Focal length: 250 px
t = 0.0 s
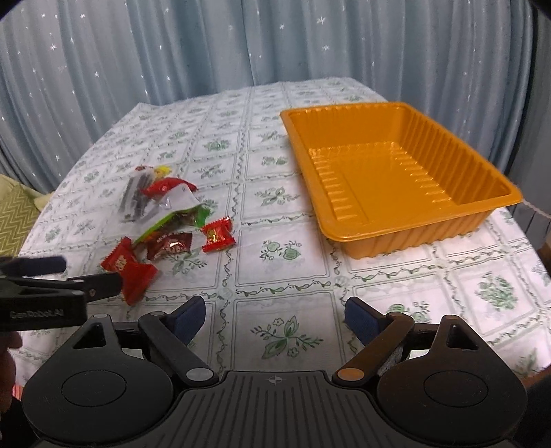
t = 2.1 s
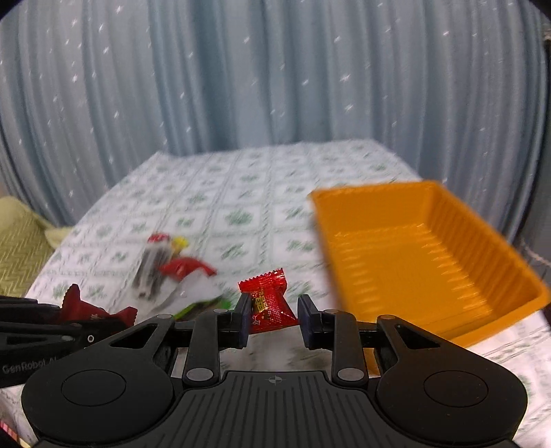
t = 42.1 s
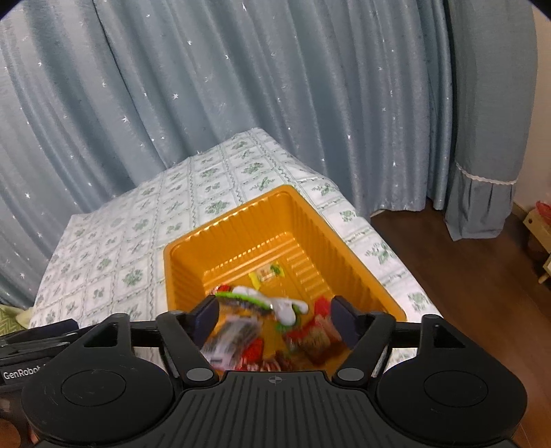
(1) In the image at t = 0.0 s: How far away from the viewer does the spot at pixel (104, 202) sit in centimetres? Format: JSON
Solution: {"estimate_cm": 36.3}
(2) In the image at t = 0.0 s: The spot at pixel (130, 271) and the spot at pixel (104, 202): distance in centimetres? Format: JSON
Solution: {"estimate_cm": 22.2}
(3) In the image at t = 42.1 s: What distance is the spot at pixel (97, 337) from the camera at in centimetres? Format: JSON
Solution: {"estimate_cm": 6.7}
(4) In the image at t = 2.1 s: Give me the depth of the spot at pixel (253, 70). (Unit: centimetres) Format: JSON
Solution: {"estimate_cm": 66.0}
